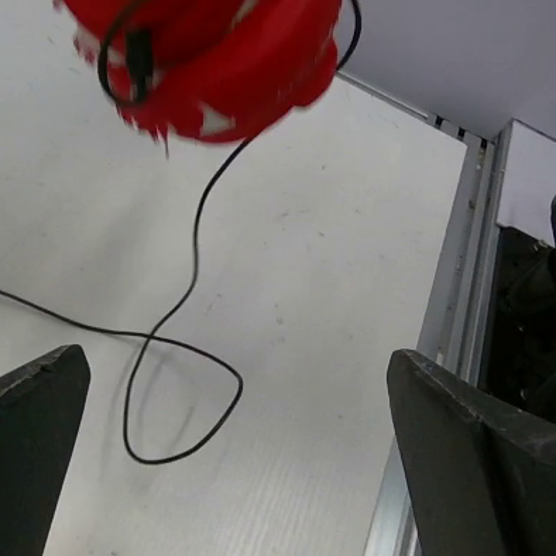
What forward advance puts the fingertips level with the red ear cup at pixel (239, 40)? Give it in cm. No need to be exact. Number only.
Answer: 9
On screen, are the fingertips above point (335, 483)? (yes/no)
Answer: yes
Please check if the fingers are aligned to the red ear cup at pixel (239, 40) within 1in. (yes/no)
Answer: no
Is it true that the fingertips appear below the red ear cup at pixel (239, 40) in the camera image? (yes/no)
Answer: yes
